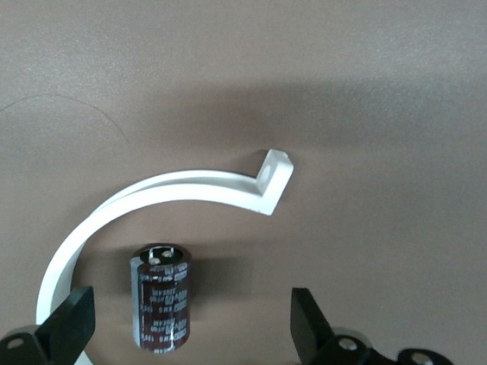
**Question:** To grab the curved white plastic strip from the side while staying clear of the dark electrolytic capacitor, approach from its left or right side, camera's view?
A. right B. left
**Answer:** A

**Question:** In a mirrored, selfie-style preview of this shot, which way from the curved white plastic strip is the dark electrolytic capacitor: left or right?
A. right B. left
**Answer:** A

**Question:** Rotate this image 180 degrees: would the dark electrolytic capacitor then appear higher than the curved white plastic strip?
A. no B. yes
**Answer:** B

